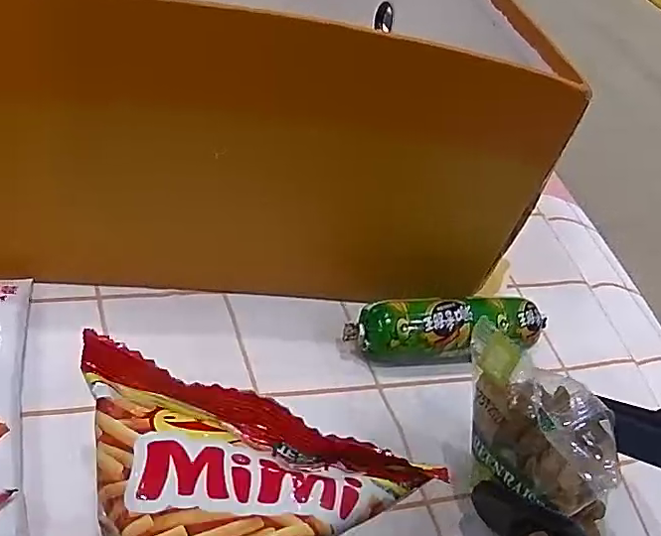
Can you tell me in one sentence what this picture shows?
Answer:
A few packaged snacks, including a red Mimi bag, a green-wrapped sausage-shaped item and a clear bag of brown pieces, lie on a checked cloth in front of an orange box.
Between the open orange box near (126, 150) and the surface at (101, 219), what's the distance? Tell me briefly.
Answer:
Somewhere around 3.0 centimetres.
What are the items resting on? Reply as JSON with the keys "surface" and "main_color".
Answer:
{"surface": "table covered with a checked cloth", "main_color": "white"}
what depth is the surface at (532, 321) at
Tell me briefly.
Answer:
It's about 29.6 centimetres away.
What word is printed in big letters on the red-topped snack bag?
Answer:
Mimi
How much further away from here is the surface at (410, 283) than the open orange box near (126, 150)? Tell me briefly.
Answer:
It's 7.4 centimetres deeper.
